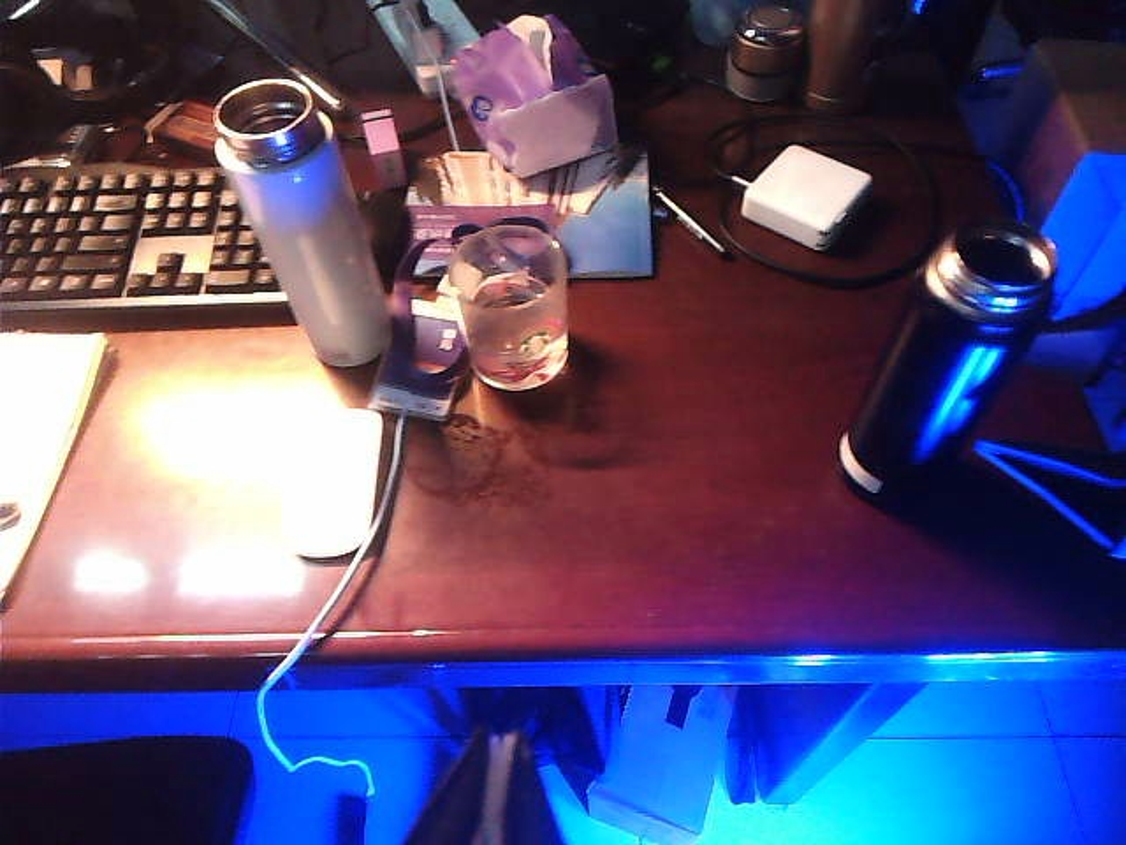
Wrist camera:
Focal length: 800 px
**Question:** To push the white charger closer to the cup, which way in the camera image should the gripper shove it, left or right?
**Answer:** Left

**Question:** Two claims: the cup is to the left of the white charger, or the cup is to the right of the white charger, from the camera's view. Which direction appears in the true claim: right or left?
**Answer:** Left

